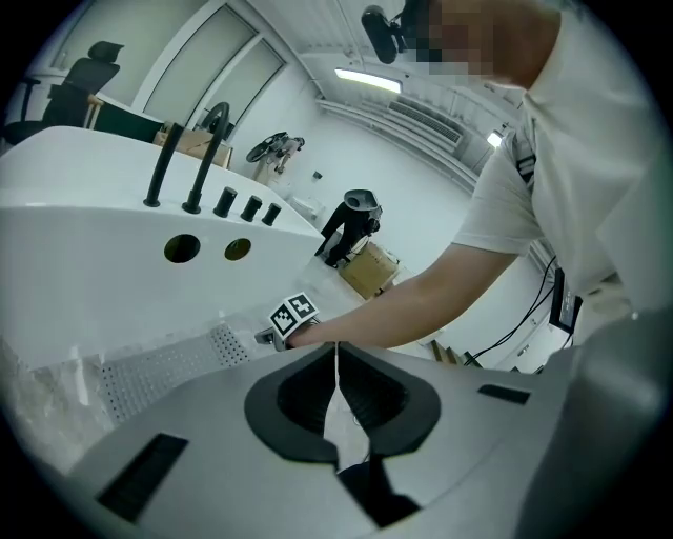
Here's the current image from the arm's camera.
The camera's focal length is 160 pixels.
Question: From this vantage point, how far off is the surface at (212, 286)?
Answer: 53.4 centimetres

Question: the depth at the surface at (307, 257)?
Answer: 101.3 centimetres

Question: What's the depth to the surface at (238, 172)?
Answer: 270.4 centimetres

